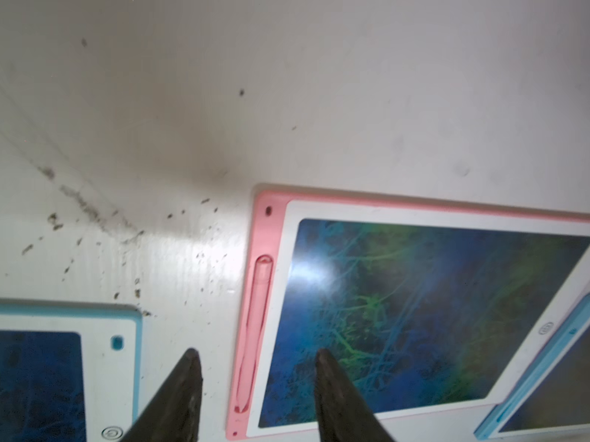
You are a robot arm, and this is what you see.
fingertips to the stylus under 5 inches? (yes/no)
yes
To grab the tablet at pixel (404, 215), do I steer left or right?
right
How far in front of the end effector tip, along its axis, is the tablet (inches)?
2.6 inches
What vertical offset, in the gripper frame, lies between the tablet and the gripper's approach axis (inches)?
up: 1.0 inches
